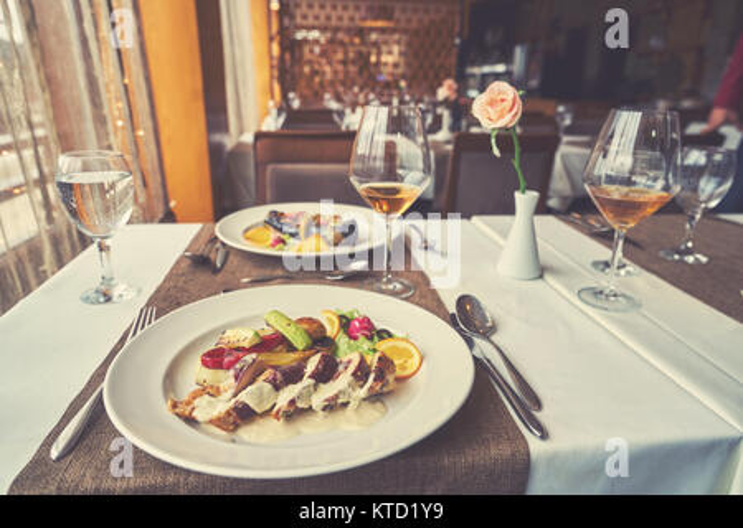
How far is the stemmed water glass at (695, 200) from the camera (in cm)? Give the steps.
Endpoints: (713, 147), (685, 263)
Physical size ≈ 25.2 cm
Size in the image = √((713 − 685)² + (263 − 147)²) = 119 px
Focal length ≈ 470 px
Depth = focal length × physical size ÷ size in the image = 470 × 25.2 ÷ 119 = 99.5 cm
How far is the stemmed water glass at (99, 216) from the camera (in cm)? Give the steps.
Endpoints: (94, 149), (97, 304)
Physical size ≈ 24.1 cm
Size in the image = √((97 − 94)² + (304 − 149)²) = 155 px
Depth = focal length × physical size ÷ size in the image = 470 × 24.1 ÷ 155 = 73.1 cm
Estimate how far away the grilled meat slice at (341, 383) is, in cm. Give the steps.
Endpoints: (363, 357), (315, 411)
Physical size ≈ 7.4 cm
Size in the image = √((363 − 315)² + (411 − 357)²) = 72 px
Depth = focal length × physical size ÷ size in the image = 470 × 7.4 ÷ 72 = 48.3 cm
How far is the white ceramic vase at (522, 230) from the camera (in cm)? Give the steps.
Endpoints: (516, 190), (520, 280)
Physical size ≈ 16.9 cm
Size in the image = √((520 − 516)² + (280 − 190)²) = 90 px
Depth = focal length × physical size ÷ size in the image = 470 × 16.9 ÷ 90 = 88.3 cm
